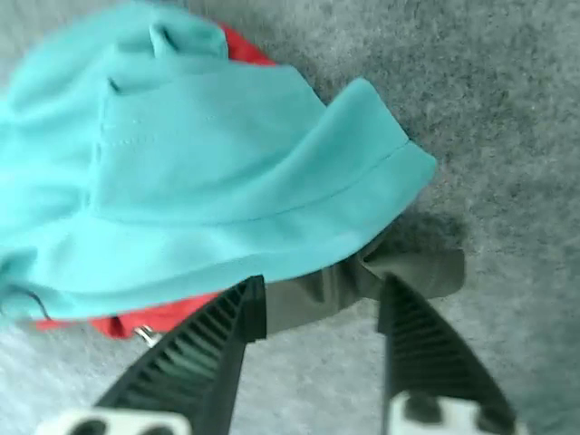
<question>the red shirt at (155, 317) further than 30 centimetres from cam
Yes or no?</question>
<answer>no</answer>
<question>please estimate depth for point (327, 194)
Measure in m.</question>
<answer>about 0.177 metres</answer>
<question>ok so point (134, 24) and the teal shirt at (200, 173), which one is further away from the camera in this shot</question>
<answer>point (134, 24)</answer>
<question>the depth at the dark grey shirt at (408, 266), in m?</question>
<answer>about 0.207 metres</answer>
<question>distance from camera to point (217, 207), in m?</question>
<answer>about 0.157 metres</answer>
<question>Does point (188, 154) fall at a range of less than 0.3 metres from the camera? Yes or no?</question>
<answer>yes</answer>
